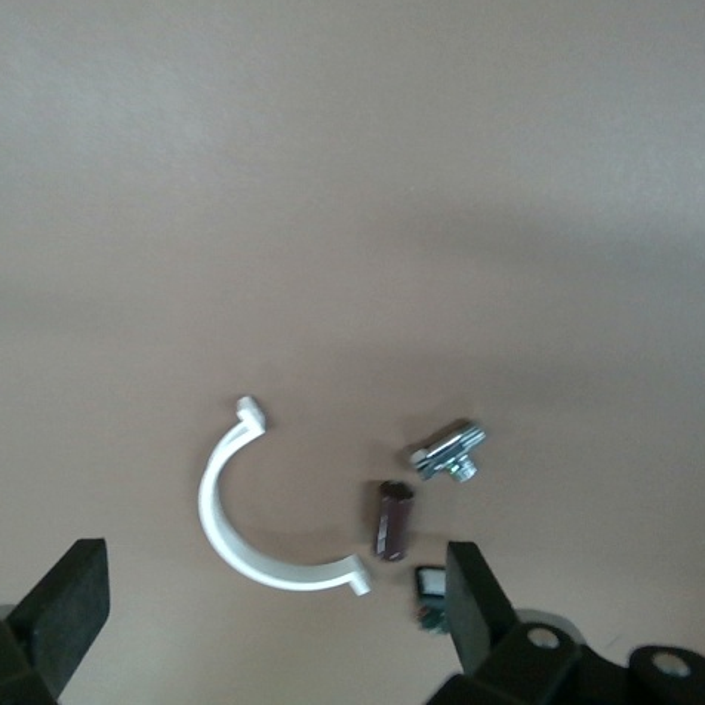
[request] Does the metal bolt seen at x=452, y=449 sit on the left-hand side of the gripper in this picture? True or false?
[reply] false
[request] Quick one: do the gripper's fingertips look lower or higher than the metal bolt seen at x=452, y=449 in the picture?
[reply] lower
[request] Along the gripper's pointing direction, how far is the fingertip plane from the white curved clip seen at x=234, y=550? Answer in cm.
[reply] about 31.5 cm
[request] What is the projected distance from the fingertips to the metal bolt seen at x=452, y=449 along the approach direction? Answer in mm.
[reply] about 290 mm
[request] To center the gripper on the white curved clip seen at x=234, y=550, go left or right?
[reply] left
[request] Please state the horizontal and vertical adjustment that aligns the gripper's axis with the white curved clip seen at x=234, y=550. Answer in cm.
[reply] left: 5.7 cm, then down: 13.2 cm
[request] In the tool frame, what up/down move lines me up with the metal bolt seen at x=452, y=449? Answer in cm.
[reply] down: 3.8 cm
